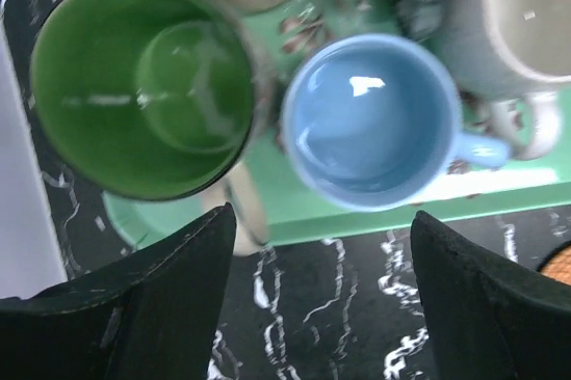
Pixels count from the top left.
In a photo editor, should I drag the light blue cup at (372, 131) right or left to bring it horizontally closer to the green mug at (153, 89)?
left

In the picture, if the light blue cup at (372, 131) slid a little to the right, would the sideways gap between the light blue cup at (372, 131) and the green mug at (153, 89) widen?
yes

